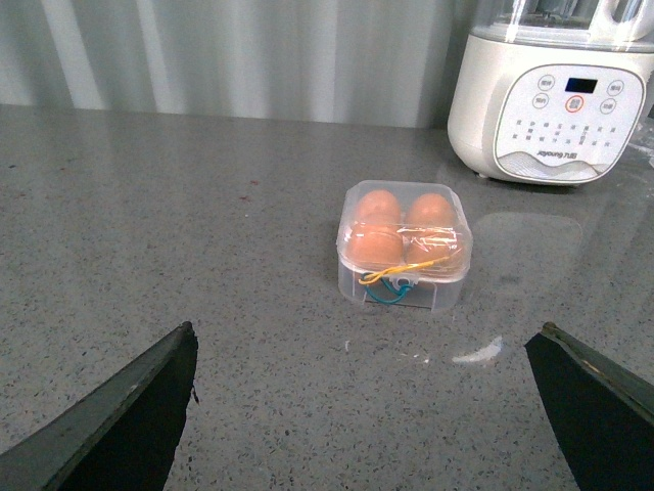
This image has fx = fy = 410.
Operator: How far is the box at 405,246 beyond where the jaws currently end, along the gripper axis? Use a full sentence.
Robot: The along-axis distance from the fingertips to the box at 405,246 works out to 0.187 m.
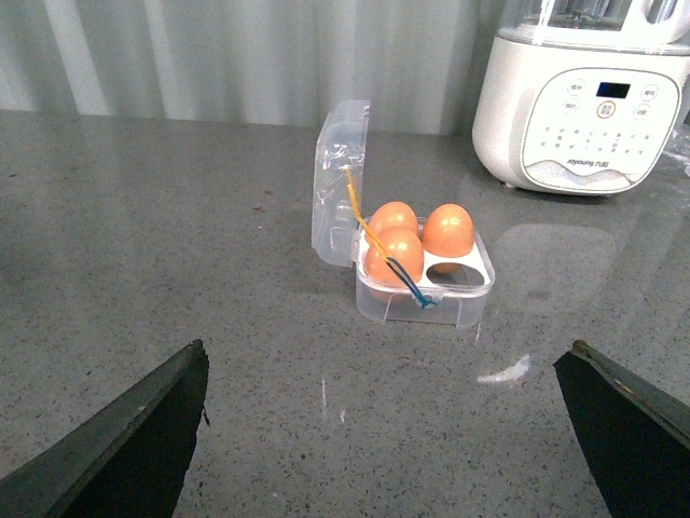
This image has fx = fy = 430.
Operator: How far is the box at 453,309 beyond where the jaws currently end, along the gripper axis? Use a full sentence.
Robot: The along-axis distance from the fingertips to the box at 453,309 works out to 0.172 m.
